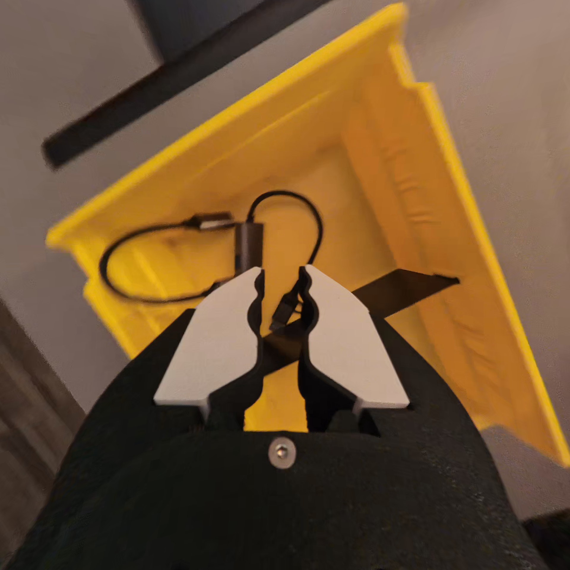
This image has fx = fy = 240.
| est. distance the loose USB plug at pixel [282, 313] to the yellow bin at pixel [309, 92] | 17.2 centimeters. |
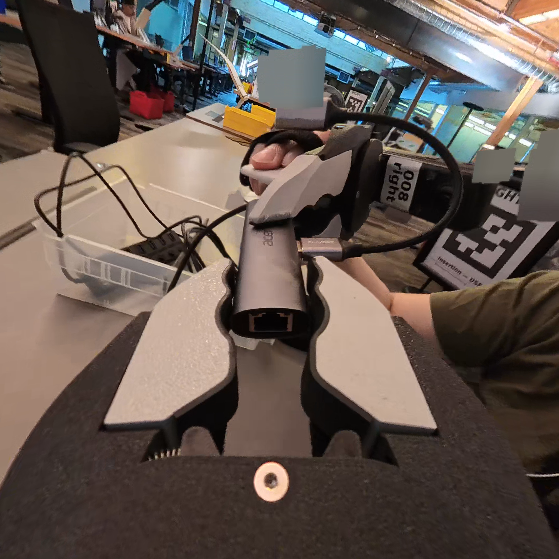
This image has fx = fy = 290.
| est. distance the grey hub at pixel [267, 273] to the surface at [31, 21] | 137.5 centimeters. |
